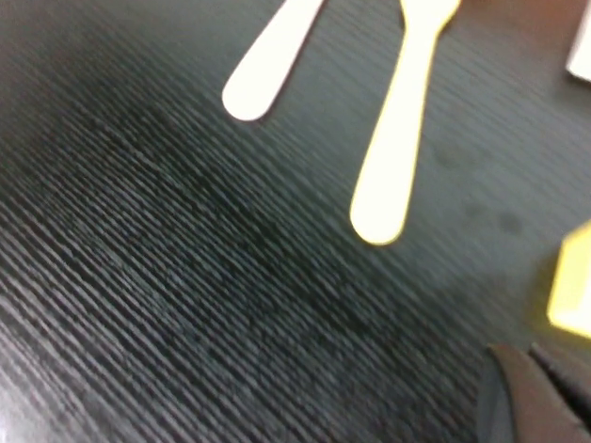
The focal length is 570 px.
Tell me how far into the scene the spot at (278,85) sits, measured from the camera. Report lengths in cm. Answer: 27.8 cm
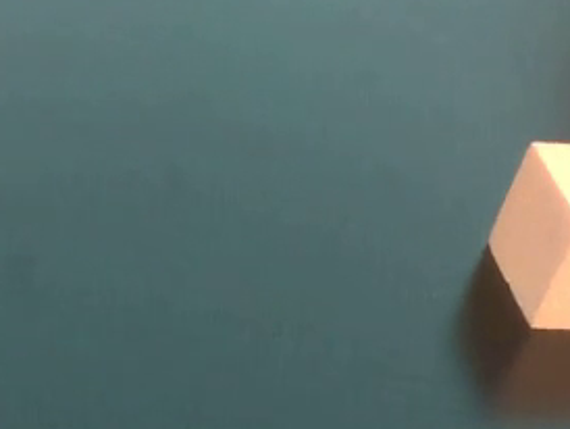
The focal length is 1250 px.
Tell me how far into the scene the spot at (28,386) sits, measured from the camera. Report lengths in cm. Answer: 28.7 cm
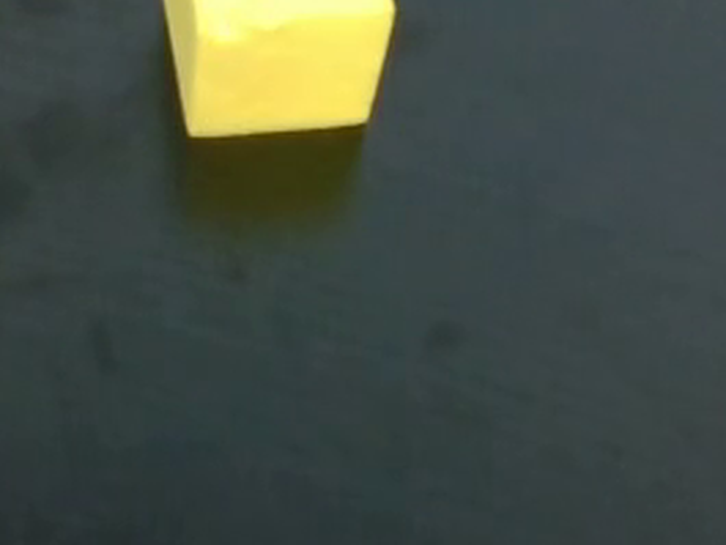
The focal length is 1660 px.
Tell me how far into the scene the spot at (626,220) sits, measured from the camera. Report lengths in cm. Answer: 32.3 cm
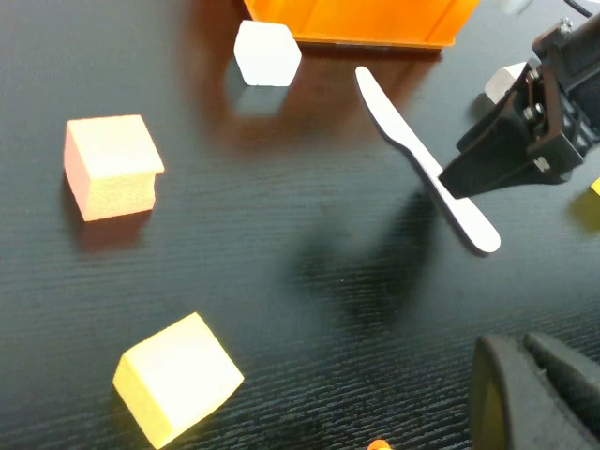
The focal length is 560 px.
Tell me how far into the scene the holder near (356,20) sits, measured from the camera. Report lengths in cm. Answer: 46.1 cm
